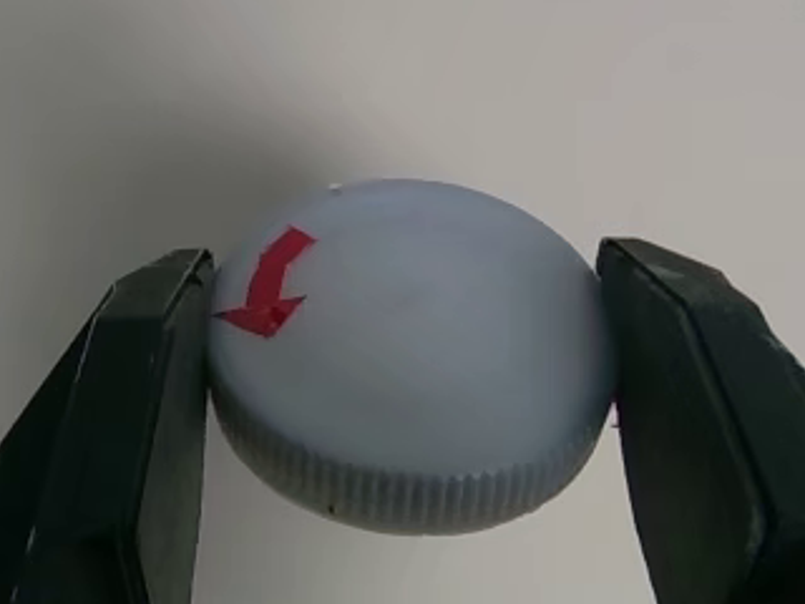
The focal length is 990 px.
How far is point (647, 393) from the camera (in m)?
0.11
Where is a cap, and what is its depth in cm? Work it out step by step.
Position in the image: (408, 351)
Opposite edges: (210, 357), (610, 357)
Size in pixels = 610 - 210 = 400 px
Real size: about 4.7 cm
Distance = focal length * real size / size in pixels = 990 * 4.7 / 400 = 11.6 cm
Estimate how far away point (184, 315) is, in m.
0.11
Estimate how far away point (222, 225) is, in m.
0.24
